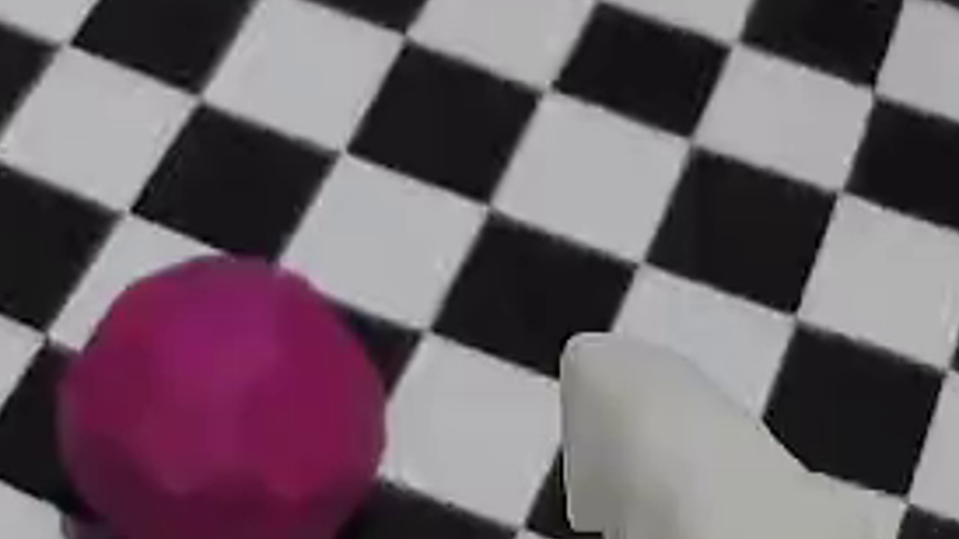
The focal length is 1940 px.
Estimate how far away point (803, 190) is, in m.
0.24
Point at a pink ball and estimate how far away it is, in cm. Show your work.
Position in the image: (218, 421)
Edges: (98, 327), (349, 522)
Span in the image = sqrt((349 - 98)^2 + (522 - 327)^2) = 318 px
True span ≈ 3.2 cm
Depth = focal length * true span / span in the image = 1940 * 3.2 / 318 = 19.5 cm
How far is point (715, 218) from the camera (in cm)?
23.6
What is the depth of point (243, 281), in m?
0.19
